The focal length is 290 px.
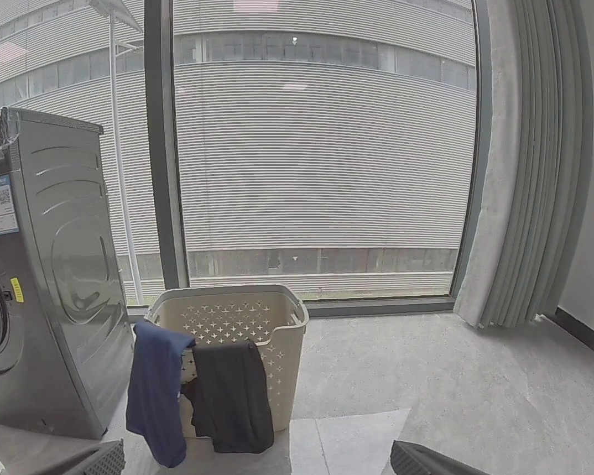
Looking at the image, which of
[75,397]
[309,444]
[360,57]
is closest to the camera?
[75,397]

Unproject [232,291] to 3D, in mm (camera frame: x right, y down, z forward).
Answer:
(-182, 149, 787)

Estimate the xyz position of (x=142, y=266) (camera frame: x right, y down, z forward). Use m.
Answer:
(-0.682, 0.109, 1.163)

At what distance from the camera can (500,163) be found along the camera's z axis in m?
1.126

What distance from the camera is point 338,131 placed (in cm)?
125.5

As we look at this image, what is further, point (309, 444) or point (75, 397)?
point (309, 444)

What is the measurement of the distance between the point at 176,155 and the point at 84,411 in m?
0.993

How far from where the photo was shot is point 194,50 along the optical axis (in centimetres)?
106.5

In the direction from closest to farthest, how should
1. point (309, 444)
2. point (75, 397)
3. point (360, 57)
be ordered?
1. point (75, 397)
2. point (309, 444)
3. point (360, 57)

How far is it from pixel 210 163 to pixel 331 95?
1.916ft

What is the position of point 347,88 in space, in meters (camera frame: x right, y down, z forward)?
(0.225, -0.644, 1.219)

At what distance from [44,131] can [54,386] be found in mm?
588

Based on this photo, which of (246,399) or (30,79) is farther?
(30,79)

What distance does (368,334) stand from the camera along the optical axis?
120.9cm

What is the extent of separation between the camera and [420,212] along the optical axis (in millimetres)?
1414

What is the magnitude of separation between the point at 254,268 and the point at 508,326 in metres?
1.324

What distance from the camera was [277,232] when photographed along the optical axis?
130.5cm

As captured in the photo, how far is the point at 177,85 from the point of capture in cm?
108.3

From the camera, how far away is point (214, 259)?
127.2 centimetres

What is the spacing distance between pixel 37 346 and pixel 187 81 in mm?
1100

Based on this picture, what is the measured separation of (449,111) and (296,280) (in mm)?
1113

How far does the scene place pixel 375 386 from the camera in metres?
0.876

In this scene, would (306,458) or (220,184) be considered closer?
(306,458)
